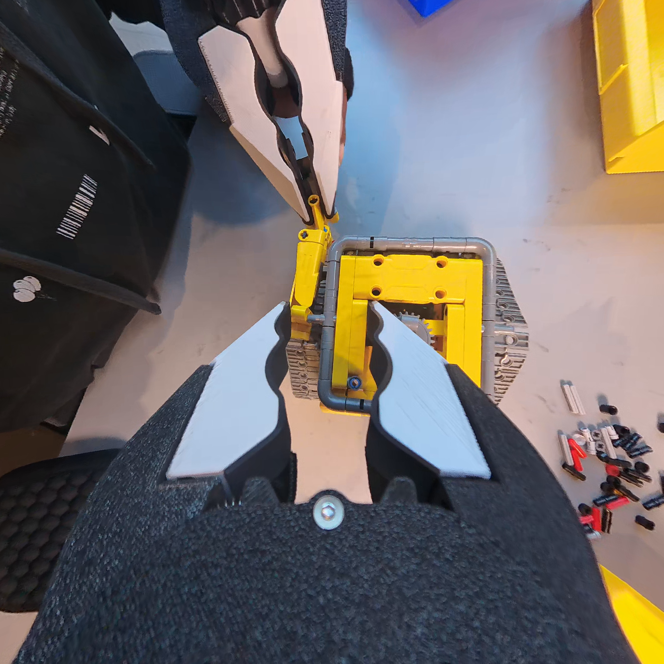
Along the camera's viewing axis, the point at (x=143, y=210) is 26 centimeters out.
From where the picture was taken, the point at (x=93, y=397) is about 29 centimeters away.
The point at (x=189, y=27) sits 14 centimeters from the camera.
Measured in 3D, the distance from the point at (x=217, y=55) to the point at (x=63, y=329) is 22 centimeters.
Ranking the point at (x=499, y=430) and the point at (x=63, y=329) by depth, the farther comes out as the point at (x=63, y=329).
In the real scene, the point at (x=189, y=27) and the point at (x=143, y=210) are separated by 16 centimeters, point to point.
